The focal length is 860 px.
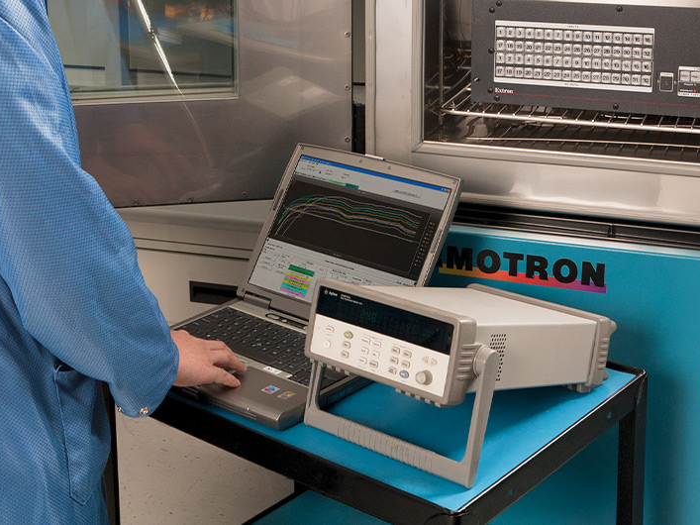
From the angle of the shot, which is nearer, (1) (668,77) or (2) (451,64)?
(1) (668,77)

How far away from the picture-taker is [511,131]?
1741 mm

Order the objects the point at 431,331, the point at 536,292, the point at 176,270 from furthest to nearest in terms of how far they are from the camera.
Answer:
1. the point at 176,270
2. the point at 536,292
3. the point at 431,331

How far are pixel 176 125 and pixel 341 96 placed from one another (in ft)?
1.07

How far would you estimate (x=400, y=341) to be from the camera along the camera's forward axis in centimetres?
110

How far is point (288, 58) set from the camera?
1.71 meters

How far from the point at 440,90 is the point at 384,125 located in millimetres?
150

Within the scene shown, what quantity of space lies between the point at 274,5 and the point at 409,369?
891mm

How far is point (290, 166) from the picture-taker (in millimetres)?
1642

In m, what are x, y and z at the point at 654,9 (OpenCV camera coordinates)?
(0.48, -0.40, 1.36)

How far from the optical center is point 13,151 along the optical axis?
3.13 ft

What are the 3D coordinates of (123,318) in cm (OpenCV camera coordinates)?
(-28, 7, 108)

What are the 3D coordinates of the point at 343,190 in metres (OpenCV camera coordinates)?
(-0.01, -0.13, 1.58)

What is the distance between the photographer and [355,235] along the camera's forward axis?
1.54m

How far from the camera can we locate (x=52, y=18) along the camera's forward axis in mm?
1654

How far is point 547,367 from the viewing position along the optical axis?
121 cm

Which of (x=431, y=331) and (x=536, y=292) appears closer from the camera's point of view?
(x=431, y=331)

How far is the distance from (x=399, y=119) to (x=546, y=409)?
63cm

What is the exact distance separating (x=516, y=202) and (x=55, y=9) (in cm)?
94

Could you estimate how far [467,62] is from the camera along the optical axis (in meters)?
1.80

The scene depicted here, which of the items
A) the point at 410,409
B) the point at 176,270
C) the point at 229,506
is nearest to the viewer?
the point at 410,409

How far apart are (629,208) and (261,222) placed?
2.61 feet

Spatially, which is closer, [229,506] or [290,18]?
[290,18]
